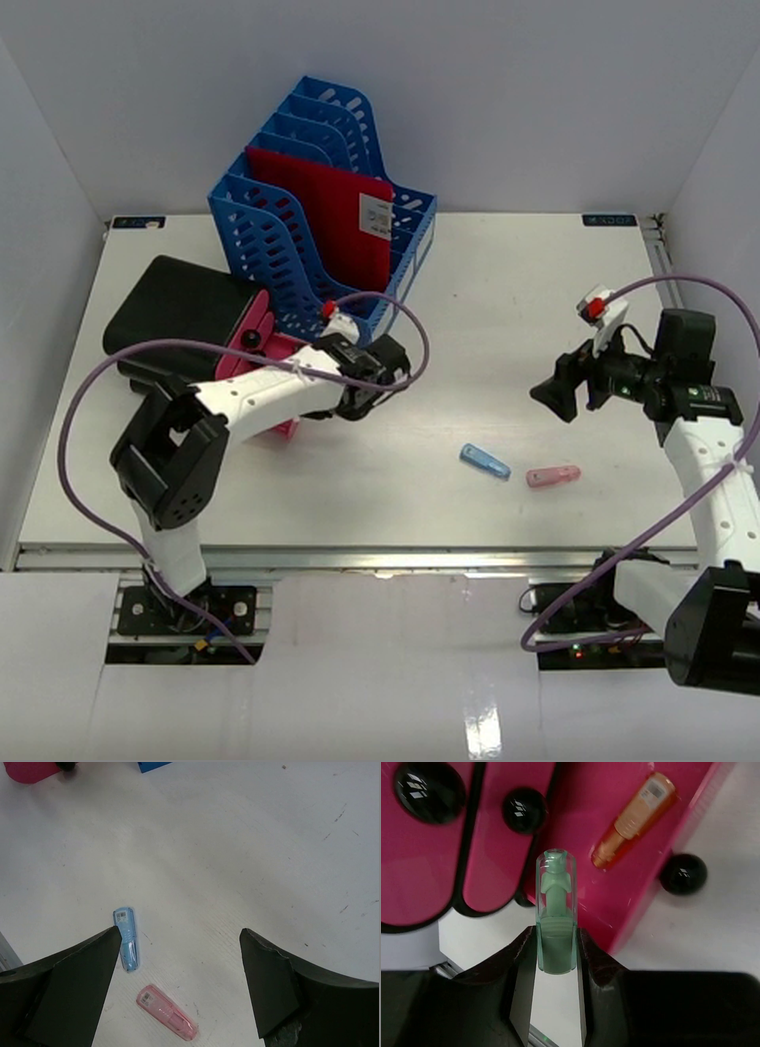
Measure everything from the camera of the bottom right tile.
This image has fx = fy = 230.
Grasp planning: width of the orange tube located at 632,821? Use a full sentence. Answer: Side to side, the width of the orange tube located at 632,821 is about 2.4 centimeters.
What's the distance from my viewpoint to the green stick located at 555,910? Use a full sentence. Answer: The green stick located at 555,910 appears at a camera distance of 13.2 centimeters.
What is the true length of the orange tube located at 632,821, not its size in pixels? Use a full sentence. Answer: The real-world length of the orange tube located at 632,821 comes to approximately 8.4 centimeters.
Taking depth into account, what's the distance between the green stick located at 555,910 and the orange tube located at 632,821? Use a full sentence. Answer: Between the green stick located at 555,910 and the orange tube located at 632,821, the distance is 10.0 centimeters.
